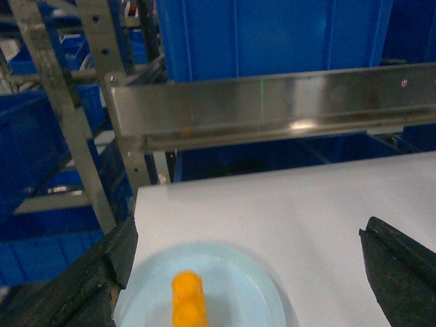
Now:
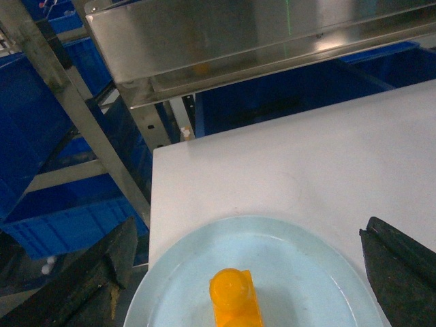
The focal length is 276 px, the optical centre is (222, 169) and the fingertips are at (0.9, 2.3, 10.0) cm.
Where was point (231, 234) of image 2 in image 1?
[192, 256]
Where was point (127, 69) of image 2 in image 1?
[131, 126]
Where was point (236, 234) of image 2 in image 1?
[196, 256]
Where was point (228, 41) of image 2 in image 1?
[213, 116]
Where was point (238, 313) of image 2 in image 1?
[190, 300]
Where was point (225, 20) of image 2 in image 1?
[213, 102]
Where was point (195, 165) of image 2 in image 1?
[171, 204]
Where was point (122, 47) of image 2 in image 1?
[131, 112]
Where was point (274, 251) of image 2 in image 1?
[221, 270]
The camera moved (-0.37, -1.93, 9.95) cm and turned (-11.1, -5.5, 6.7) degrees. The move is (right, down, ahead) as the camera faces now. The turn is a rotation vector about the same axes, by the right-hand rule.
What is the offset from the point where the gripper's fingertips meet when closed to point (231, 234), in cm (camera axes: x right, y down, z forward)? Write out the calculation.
Match in image 1: (192, 256)
Lens distortion: small
Corrected for the turn = (192, 256) rotated by (11.1, 5.5, -6.7) degrees = (226, 201)
Shift in y = 201 - 234 = -33 px
Pixels from centre = 201 - 169 = 32 px
Depth = (focal length * move down - pixels from centre * move ahead) / shift = (276 * (-1.93) - 32 * 9.95) / (-33) = (-532.68 - 318.4) / (-33) = -851.08 / (-33) = 25.8 cm
Right of the camera = (x - centre x) * depth / focal length = (231 - 222) * 25.8 / 276 = 0.8 cm
Down from the camera = (y - centre y) * depth / focal length = (234 - 169) * 25.8 / 276 = 6.1 cm
Offset = (right, down, depth) - fingertips = (0.8, 6.1, 25.8) - (0.9, 2.3, 10.0) = (-0.1, 3.8, 15.8) cm
Between the fingers? no
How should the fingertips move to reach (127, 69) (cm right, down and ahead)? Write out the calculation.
Match in image 1: (131, 126)
Lens distortion: small
Corrected for the turn = (131, 126) rotated by (11.1, 5.5, -6.7) degrees = (149, 81)
Shift in x = 149 - 127 = 22 px
Pixels from centre = 149 - 222 = -73 px
Depth = (focal length * move right - pixels from centre * move ahead) / shift = (276 * (-0.37) - (-73) * 9.95) / 22 = (-102.12 - (-726.35)) / 22 = 624.23 / 22 = 28.4 cm
Right of the camera: about -9.9 cm
Down from the camera: about -10.4 cm
Offset = (right, down, depth) - fingertips = (-9.9, -10.4, 28.4) - (0.9, 2.3, 10.0) = (-10.8, -12.7, 18.4) cm
Between the fingers? no
